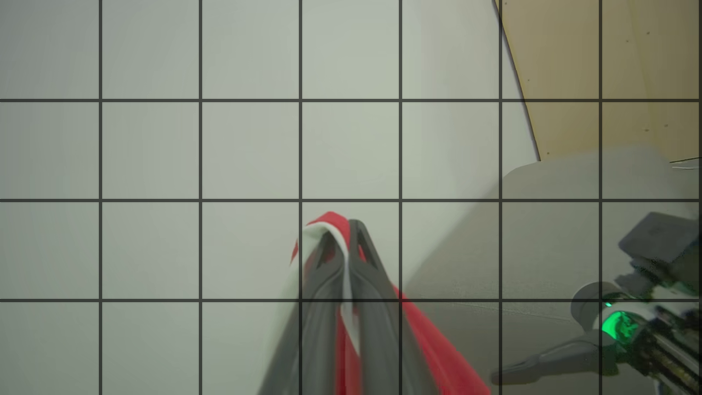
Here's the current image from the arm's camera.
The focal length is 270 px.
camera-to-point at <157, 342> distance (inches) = 15.6
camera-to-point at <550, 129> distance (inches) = 50.1
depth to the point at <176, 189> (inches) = 17.3
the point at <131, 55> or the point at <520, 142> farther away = point at <520, 142>
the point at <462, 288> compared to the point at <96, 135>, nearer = point at <96, 135>
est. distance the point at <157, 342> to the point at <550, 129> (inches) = 64.0
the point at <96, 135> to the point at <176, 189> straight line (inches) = 5.2
